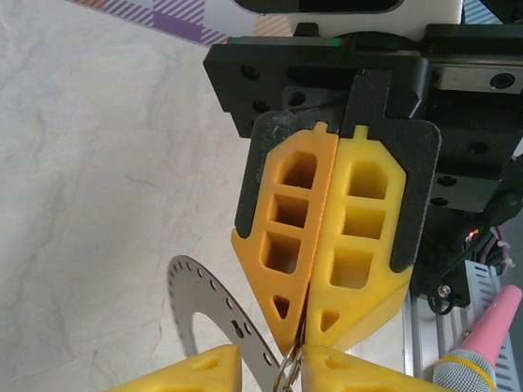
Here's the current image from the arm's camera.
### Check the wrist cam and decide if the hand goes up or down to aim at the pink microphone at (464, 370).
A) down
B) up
A) down

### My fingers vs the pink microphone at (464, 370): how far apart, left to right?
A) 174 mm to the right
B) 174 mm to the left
A) 174 mm to the right

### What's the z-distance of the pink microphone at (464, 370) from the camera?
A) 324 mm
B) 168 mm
A) 324 mm

